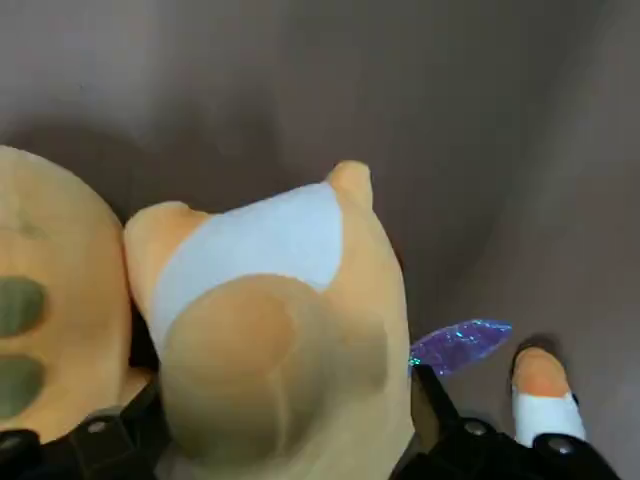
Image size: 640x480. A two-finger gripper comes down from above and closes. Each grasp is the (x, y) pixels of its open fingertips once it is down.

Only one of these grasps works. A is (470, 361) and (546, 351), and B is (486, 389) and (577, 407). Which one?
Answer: B

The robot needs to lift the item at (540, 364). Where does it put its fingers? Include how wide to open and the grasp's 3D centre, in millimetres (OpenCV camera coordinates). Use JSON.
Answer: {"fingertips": [[499, 390], [575, 381]], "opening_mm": 65, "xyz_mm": [166, 108, 295]}

